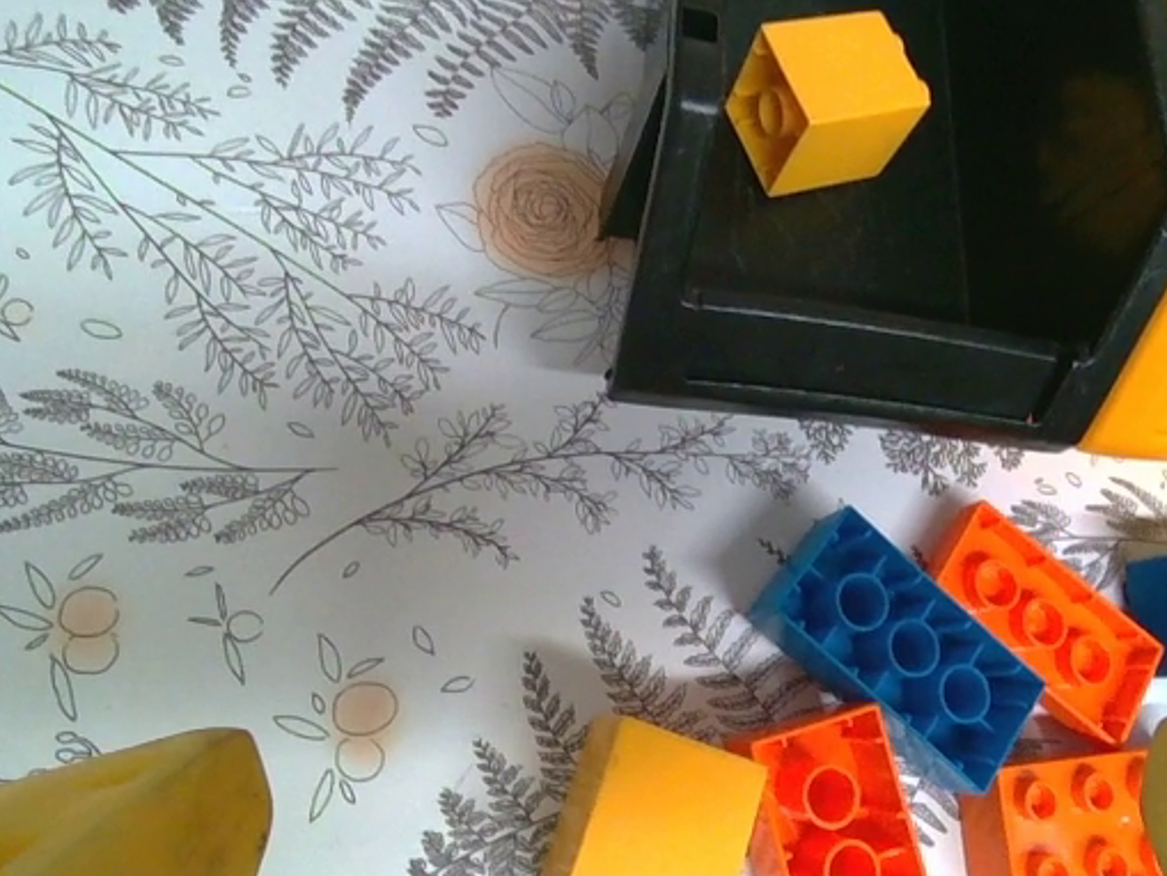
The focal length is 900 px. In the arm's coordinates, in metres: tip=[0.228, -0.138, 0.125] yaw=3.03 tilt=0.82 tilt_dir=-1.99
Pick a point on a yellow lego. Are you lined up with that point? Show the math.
Yellow lego: at (640, 872)
Going straight down, the gripper lands at: (541, 750)
Offset right in the picture ≈ 0.014 m
Offset up in the picture ≈ -0.022 m
Picture right, in the arm's axes = (cos(yaw), sin(yaw)) = (cos(3.03), sin(3.03)) = (-0.994, 0.111)
Picture up, in the arm's axes = (-sin(yaw), cos(yaw)) = (-0.111, -0.994)
Move = offset right × picture right + offset up × picture up = 0.014 × (-0.994, 0.111) + (-0.022) × (-0.111, -0.994) = (-0.011, 0.023) m
Target = tip + move = (0.228, -0.138) + (-0.011, 0.023) = (0.217, -0.115) m
Length of the move = √((-0.011)² + 0.023²) = 0.025 m
Lined up (within 0.02 m)? 0.025 ≥ 0.02, so no
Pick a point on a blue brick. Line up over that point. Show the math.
Blue brick: at (865, 620)
Going straight down, the gripper lands at: (541, 750)
Offset right in the picture ≈ 0.071 m
Offset up in the picture ≈ 0.028 m
Picture right, in the arm's axes = (cos(yaw), sin(yaw)) = (cos(3.03), sin(3.03)) = (-0.994, 0.111)
Picture up, in the arm's axes = (-sin(yaw), cos(yaw)) = (-0.111, -0.994)
Move = offset right × picture right + offset up × picture up = 0.071 × (-0.994, 0.111) + 0.028 × (-0.111, -0.994) = (-0.074, -0.020) m
Target = tip + move = (0.228, -0.138) + (-0.074, -0.020) = (0.154, -0.158) m
Length of the move = √((-0.074)² + (-0.020)²) = 0.077 m
Already lined up (within 0.02 m)? 0.077 ≥ 0.02, so no
